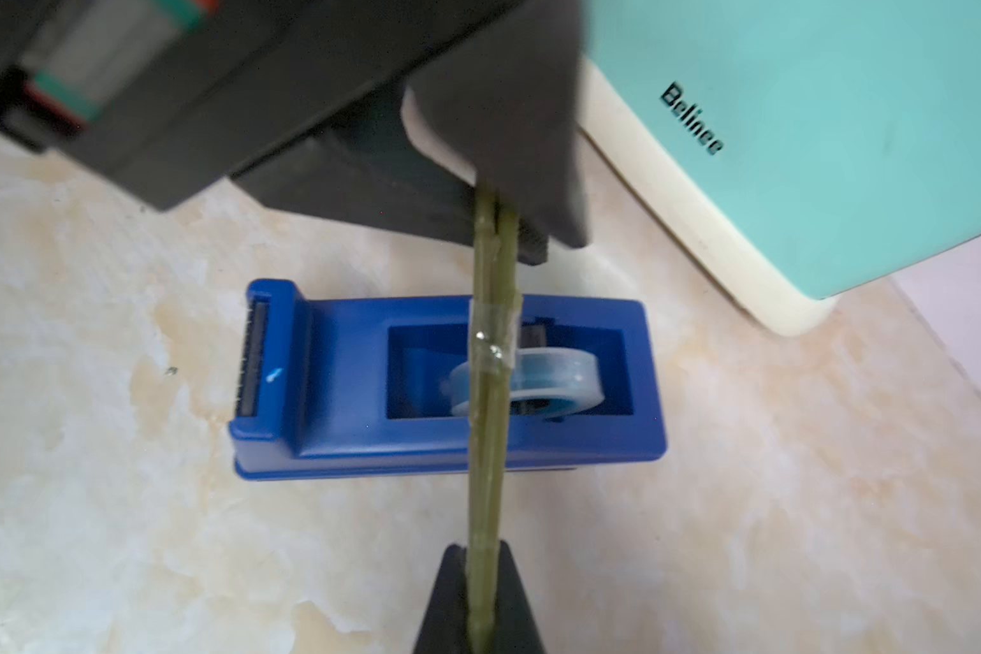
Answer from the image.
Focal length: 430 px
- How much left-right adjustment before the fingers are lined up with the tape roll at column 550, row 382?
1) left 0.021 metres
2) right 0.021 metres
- 2) right 0.021 metres
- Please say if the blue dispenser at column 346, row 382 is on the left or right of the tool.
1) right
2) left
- 2) left
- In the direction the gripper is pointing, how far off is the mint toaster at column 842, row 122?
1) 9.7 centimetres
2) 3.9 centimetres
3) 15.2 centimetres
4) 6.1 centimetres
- 3) 15.2 centimetres
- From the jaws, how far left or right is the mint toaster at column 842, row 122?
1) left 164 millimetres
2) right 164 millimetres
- 2) right 164 millimetres
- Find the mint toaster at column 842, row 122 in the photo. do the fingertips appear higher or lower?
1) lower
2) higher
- 1) lower
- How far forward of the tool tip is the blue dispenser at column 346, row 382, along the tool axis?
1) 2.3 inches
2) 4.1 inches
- 1) 2.3 inches
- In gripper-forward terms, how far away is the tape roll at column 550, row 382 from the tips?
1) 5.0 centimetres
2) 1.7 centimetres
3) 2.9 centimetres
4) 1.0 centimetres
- 1) 5.0 centimetres
